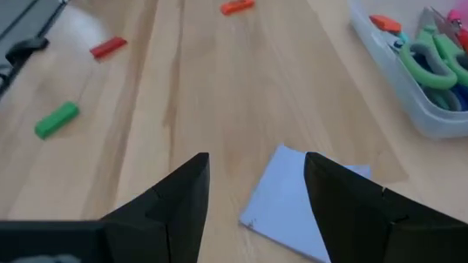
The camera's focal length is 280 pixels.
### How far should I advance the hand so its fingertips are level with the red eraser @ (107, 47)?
about 30.0 cm

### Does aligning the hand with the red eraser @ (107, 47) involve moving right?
nope

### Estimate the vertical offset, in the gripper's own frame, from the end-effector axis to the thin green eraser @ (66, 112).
down: 5.0 cm

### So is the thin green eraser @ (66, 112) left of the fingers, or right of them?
left

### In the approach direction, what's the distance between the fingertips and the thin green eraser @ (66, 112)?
about 19.3 cm

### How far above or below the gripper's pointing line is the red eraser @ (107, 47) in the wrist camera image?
up: 0.7 cm

